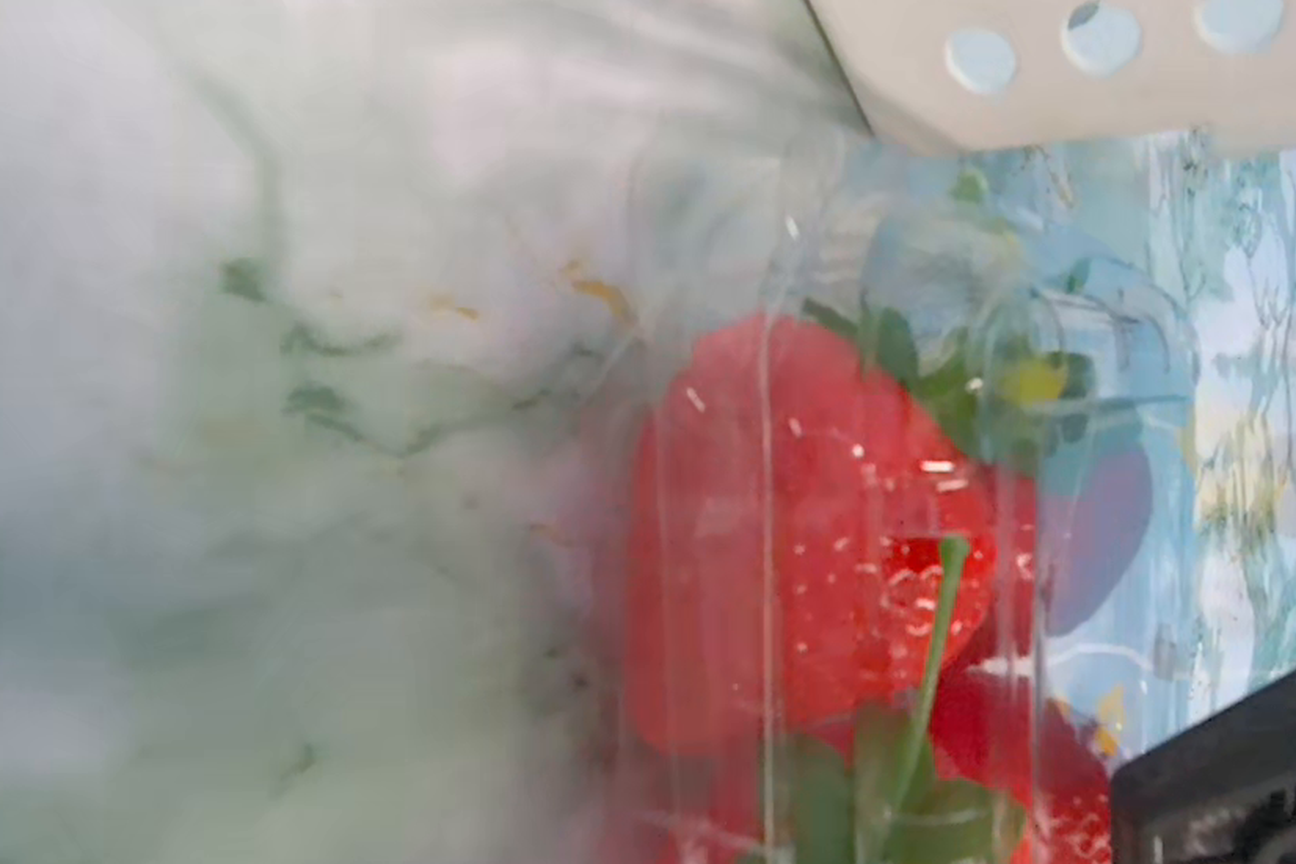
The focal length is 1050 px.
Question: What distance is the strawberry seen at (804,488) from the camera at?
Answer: About 10cm

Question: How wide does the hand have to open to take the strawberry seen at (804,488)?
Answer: About 4cm

